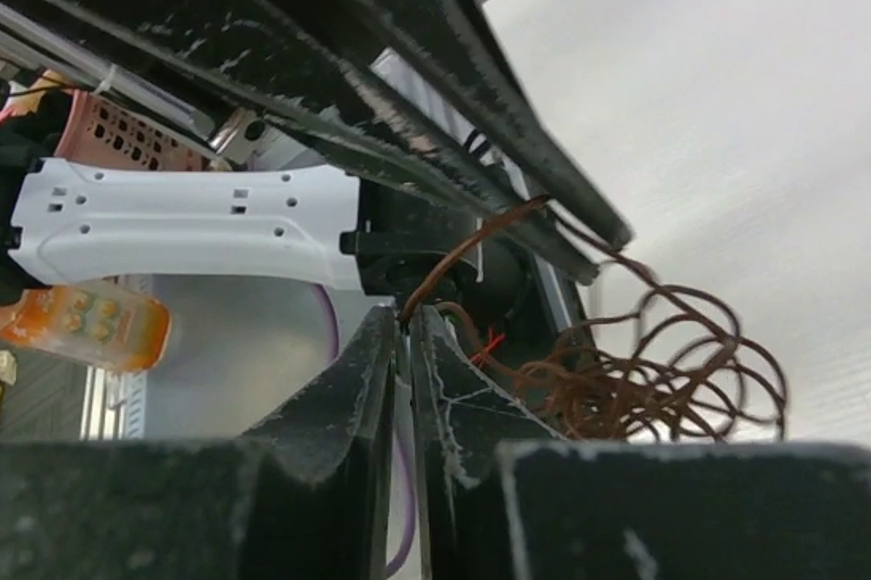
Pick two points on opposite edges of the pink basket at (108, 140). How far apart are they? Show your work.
Real span ≈ 13.8 cm
Opposite edges: (69, 123), (202, 166)
Span in pixels = √((202 - 69)² + (166 - 123)²) = 140 px
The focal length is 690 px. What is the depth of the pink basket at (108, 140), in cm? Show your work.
Distance from the camera = focal length × real span / span in pixels = 690 × 13.8 / 140 = 68.0 cm
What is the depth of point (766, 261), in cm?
38.2
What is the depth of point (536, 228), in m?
0.125
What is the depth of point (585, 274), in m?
0.134
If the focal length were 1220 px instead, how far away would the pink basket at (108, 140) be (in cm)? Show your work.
Distance from the camera = focal length × real span / span in pixels = 1220 × 13.8 / 140 = 120.3 cm
